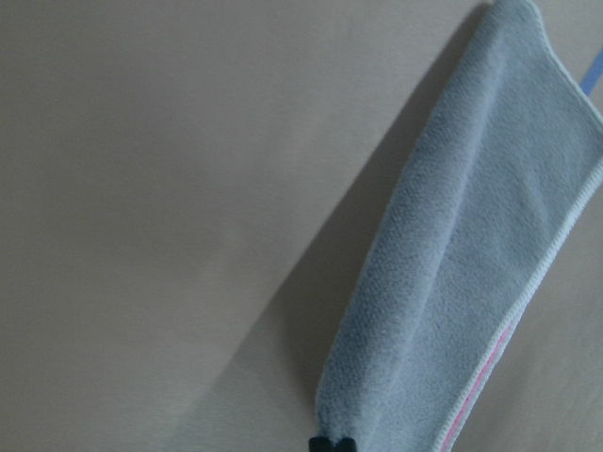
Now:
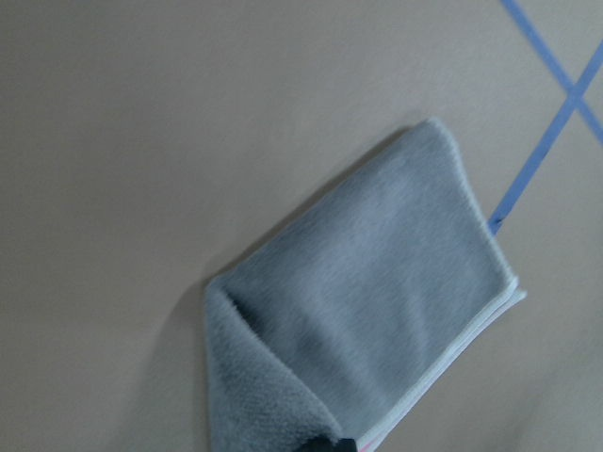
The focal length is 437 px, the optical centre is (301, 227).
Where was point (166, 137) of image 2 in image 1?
[210, 46]
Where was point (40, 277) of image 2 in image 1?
[89, 190]
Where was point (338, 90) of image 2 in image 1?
out of view
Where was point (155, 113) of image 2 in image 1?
[199, 20]
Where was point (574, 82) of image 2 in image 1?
out of view
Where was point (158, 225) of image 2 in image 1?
[205, 139]
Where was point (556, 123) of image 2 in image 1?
out of view
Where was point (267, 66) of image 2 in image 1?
out of view
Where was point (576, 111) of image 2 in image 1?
out of view
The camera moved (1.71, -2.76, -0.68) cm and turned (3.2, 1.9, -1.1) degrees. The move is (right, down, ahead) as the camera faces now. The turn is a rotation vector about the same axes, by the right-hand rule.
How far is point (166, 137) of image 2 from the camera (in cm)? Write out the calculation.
Same point in image 1: (210, 46)
Lens distortion: small
Without the rotation = (210, 46) rotated by (-3.2, -1.9, 1.1) degrees = (200, 71)
Parallax in y = 71 - 137 = -66 px
Pixels from centre = 71 - 227 = -156 px
Depth = (focal length * move down - pixels from centre * move ahead) / parallax = (437 * (-2.76) - (-156) * (-0.68)) / (-66) = (-1206.12 - 106.08) / (-66) = -1312.2 / (-66) = 19.9 cm
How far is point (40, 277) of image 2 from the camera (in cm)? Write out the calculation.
Same point in image 1: (89, 190)
Lens distortion: small
Without the rotation = (89, 190) rotated by (-3.2, -1.9, 1.1) degrees = (72, 210)
Parallax in y = 210 - 277 = -67 px
Pixels from centre = 210 - 227 = -17 px
Depth = (focal length * move down - pixels from centre * move ahead) / parallax = (437 * (-2.76) - (-17) * (-0.68)) / (-67) = (-1206.12 - 11.56) / (-67) = -1217.68 / (-67) = 18.2 cm
